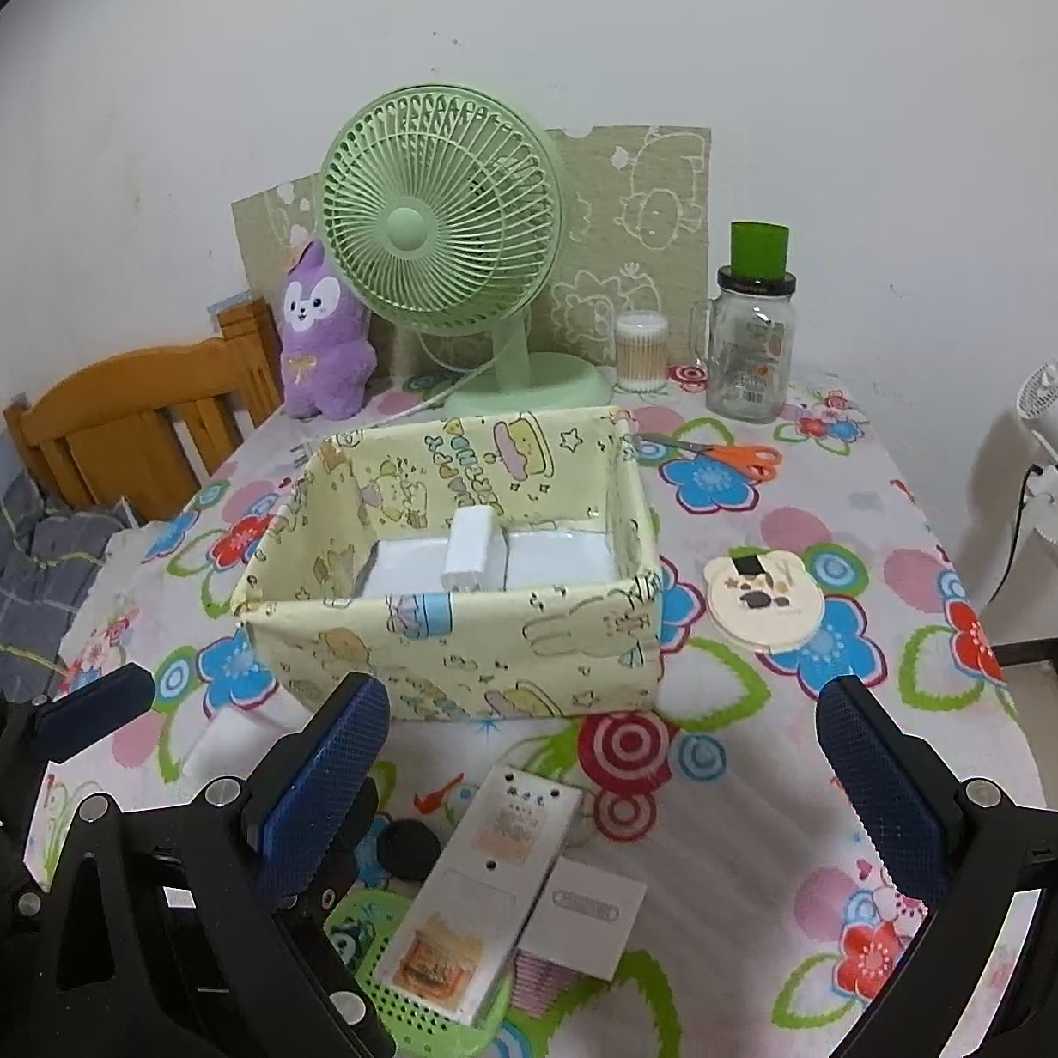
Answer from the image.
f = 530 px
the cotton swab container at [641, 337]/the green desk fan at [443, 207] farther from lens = cotton swab container
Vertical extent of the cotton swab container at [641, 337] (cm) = 7.4
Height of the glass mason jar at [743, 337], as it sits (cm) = 13.1
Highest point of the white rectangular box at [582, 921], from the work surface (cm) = 2.5
